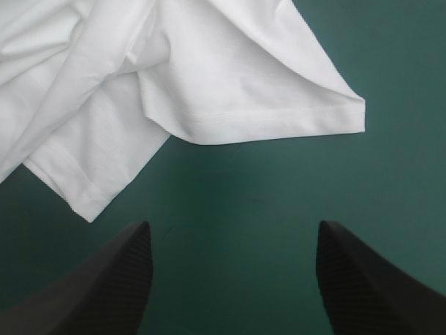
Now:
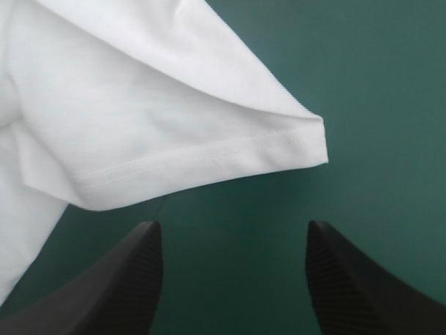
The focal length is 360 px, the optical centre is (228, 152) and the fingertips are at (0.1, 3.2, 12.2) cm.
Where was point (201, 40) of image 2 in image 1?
[290, 33]
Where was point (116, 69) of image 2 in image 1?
[227, 44]
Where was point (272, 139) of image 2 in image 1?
[327, 111]
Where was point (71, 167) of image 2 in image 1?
[191, 107]
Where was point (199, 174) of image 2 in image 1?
[270, 130]
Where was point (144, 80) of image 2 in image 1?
[242, 55]
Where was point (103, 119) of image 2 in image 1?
[216, 77]
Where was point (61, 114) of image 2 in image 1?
[191, 67]
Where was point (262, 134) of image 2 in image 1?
[320, 107]
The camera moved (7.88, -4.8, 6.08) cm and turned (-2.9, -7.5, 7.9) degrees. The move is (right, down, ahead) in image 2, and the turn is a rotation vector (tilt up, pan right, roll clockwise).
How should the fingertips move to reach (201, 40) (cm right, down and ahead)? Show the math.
In image 1: (290, 33)
Lens distortion: small
Without the rotation = (290, 33) rotated by (2.9, 7.5, -7.9) degrees = (322, -3)
Shift in x = 322 - 201 = 121 px
Pixels from centre = 322 - 228 = 94 px
Depth = (focal length × move right - pixels from centre × move ahead) / shift = (360 × 7.88 - 94 × 6.08) / 121 = (2836.8 - 571.52) / 121 = 2265.28 / 121 = 18.7 cm
Right of the camera = (x - centre x) × depth / focal length = (201 - 228) × 18.7 / 360 = -1.4 cm
Down from the camera = (y - centre y) × depth / focal length = (40 - 152) × 18.7 / 360 = -5.8 cm
Offset = (right, down, depth) - fingertips = (-1.4, -5.8, 18.7) - (0.1, 3.2, 12.2) = (-1.5, -9.0, 6.5) cm
Between the fingers? no
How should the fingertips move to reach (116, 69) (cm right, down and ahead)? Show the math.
In image 1: (227, 44)
Lens distortion: small
Without the rotation = (227, 44) rotated by (2.9, 7.5, -7.9) degrees = (258, 21)
Shift in x = 258 - 116 = 142 px
Pixels from centre = 258 - 228 = 30 px
Depth = (focal length × move right - pixels from centre × move ahead) / shift = (360 × 7.88 - 30 × 6.08) / 142 = (2836.8 - 182.4) / 142 = 2654.4 / 142 = 18.7 cm
Right of the camera = (x - centre x) × depth / focal length = (116 - 228) × 18.7 / 360 = -5.8 cm
Down from the camera = (y - centre y) × depth / focal length = (69 - 152) × 18.7 / 360 = -4.3 cm
Offset = (right, down, depth) - fingertips = (-5.8, -4.3, 18.7) - (0.1, 3.2, 12.2) = (-5.9, -7.5, 6.5) cm
Between the fingers? no
